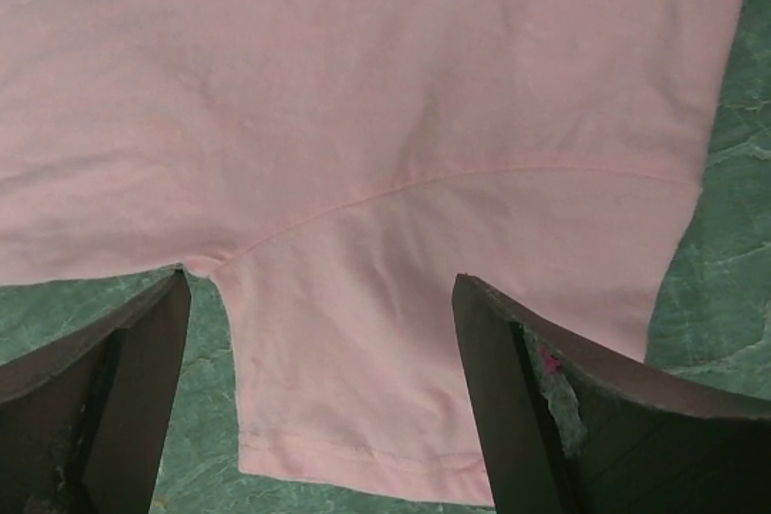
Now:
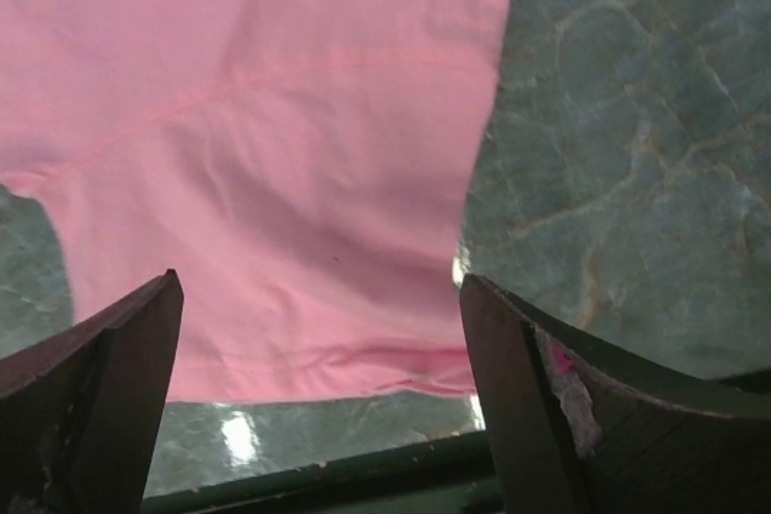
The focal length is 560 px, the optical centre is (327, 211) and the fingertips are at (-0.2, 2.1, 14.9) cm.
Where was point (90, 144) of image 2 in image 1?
[263, 231]
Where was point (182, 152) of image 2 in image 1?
[351, 244]
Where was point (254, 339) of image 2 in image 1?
[411, 439]
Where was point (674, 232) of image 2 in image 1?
out of view
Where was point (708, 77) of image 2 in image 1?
out of view
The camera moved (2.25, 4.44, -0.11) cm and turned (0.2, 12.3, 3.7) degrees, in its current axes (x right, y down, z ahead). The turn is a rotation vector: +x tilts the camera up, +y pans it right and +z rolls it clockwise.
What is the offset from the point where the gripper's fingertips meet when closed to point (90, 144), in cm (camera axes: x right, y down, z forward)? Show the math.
Same point in image 1: (263, 231)
Lens distortion: small
With the camera's turn undone = (263, 231) rotated by (-0.2, -12.3, -3.7) degrees = (138, 242)
Parallax in y = 242 − 144 = 98 px
Pixels from centre = 242 − 211 = 31 px
Depth = (focal length × move down − pixels from centre × move ahead) / parallax = (560 × 4.44 − 31 × (-0.11)) / 98 = (2486.4 − (-3.41)) / 98 = 2489.81 / 98 = 25.4 cm
Right of the camera = (x − centre x) × depth / focal length = (90 − 327) × 25.4 / 560 = -10.7 cm
Down from the camera = (y − centre y) × depth / focal length = (144 − 211) × 25.4 / 560 = -3.0 cm
Offset = (right, down, depth) − fingertips = (-10.7, -3.0, 25.4) − (-0.2, 2.1, 14.9) = (-10.5, -5.1, 10.5) cm
If I closed now, would that point be between the fingertips? no
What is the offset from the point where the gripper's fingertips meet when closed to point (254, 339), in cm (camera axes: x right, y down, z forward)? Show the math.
Same point in image 1: (411, 439)
Lens distortion: small
With the camera's turn undone = (411, 439) rotated by (-0.2, -12.3, -3.7) degrees = (305, 437)
Parallax in y = 437 − 339 = 98 px
Pixels from centre = 437 − 211 = 226 px
Depth = (focal length × move down − pixels from centre × move ahead) / parallax = (560 × 4.44 − 226 × (-0.11)) / 98 = (2486.4 − (-24.86)) / 98 = 2511.26 / 98 = 25.6 cm
Right of the camera = (x − centre x) × depth / focal length = (254 − 327) × 25.6 / 560 = -3.3 cm
Down from the camera = (y − centre y) × depth / focal length = (339 − 211) × 25.6 / 560 = 5.9 cm
Offset = (right, down, depth) − fingertips = (-3.3, 5.9, 25.6) − (-0.2, 2.1, 14.9) = (-3.1, 3.8, 10.7) cm
If I closed now, would that point be between the fingertips? no
